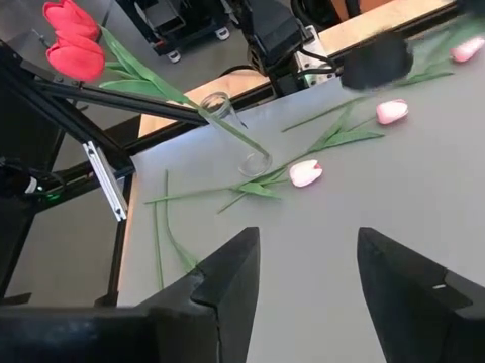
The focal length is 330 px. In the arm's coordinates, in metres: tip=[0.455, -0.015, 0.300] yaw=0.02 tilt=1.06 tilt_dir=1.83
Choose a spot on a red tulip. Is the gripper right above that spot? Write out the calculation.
Red tulip: pixel (75, 55)
Where the gripper would land: below the image
Error right in the image: about -0.212 m
Error up in the image: about 0.224 m
Image right, in the arm's axes = (cos(yaw), sin(yaw)) = (cos(0.02), sin(0.02)) = (1.000, 0.020)
Image up, in the arm's axes = (-sin(yaw), cos(yaw)) = (-0.020, 1.000)
Move = error right * image right + error up * image up = -0.212 * (1.000, 0.020) + 0.224 * (-0.020, 1.000) = (-0.216, 0.220) m
New position = tip + move = (0.455, -0.015) + (-0.216, 0.220) = (0.239, 0.205) m
Distance to move = sqrt((-0.216)^2 + 0.220^2) = 0.308 m
Lined up (within 0.02 m)? 0.308 >= 0.02, so no
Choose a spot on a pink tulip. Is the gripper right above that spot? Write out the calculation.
Pink tulip: pixel (306, 170)
Where the gripper would land: below the image
Error right in the image: about -0.080 m
Error up in the image: about 0.252 m
Image right, in the arm's axes = (cos(yaw), sin(yaw)) = (cos(0.02), sin(0.02)) = (1.000, 0.020)
Image up, in the arm's axes = (-sin(yaw), cos(yaw)) = (-0.020, 1.000)
Move = error right * image right + error up * image up = -0.080 * (1.000, 0.020) + 0.252 * (-0.020, 1.000) = (-0.085, 0.250) m
New position = tip + move = (0.455, -0.015) + (-0.085, 0.250) = (0.370, 0.235) m
Distance to move = sqrt((-0.085)^2 + 0.250^2) = 0.264 m
Lined up (within 0.02 m)? 0.264 >= 0.02, so no
